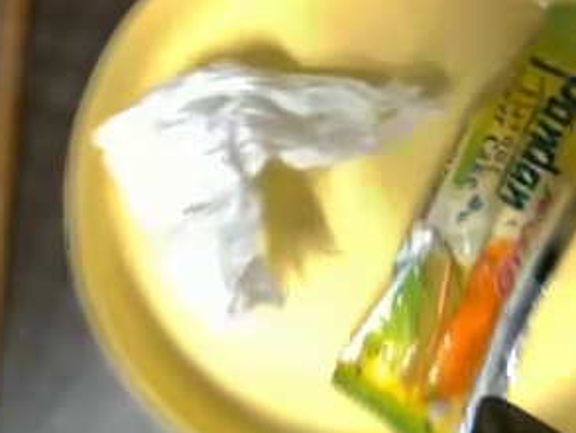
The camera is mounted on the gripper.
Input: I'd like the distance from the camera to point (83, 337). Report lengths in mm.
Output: It's about 227 millimeters away.
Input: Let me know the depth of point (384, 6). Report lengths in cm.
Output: Approximately 21.0 centimeters.
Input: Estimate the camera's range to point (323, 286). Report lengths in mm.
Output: It's 215 millimeters away.
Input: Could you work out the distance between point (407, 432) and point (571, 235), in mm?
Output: About 75 millimeters.
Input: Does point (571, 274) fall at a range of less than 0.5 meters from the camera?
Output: yes
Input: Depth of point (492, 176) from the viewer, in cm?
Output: That's 19.7 centimeters.
